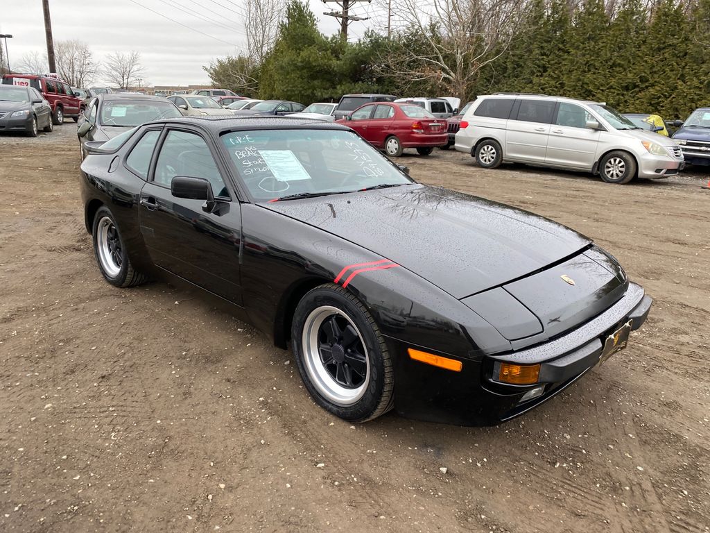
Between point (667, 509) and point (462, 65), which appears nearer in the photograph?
point (667, 509)

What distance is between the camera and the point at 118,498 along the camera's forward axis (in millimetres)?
2189

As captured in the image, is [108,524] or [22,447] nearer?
[108,524]

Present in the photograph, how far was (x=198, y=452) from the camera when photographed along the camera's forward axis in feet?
8.10

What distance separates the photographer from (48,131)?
18.3m

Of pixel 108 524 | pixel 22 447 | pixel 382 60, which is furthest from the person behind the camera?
pixel 382 60

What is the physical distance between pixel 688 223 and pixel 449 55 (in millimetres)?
19487

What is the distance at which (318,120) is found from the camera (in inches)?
162

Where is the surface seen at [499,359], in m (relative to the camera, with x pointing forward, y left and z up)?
(2.11, -0.58, -0.37)

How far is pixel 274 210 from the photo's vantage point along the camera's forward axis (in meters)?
2.97

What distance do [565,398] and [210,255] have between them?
2.25 metres

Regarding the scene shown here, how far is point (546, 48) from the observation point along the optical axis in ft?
67.6

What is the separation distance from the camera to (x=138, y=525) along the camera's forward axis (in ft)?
6.76

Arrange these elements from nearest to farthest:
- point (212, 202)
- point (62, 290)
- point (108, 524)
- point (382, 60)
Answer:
1. point (108, 524)
2. point (212, 202)
3. point (62, 290)
4. point (382, 60)

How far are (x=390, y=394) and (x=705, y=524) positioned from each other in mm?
1360

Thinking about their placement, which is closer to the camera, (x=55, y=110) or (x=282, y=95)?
(x=55, y=110)

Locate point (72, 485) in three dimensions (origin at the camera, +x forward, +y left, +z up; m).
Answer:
(2.25, 1.22, -0.95)

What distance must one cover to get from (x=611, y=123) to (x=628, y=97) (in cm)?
859

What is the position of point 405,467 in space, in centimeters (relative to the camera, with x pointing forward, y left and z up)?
(239, -23, -92)

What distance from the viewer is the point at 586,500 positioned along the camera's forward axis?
222 cm

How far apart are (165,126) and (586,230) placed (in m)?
5.25

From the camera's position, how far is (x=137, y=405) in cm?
284

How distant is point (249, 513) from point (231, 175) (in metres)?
1.91
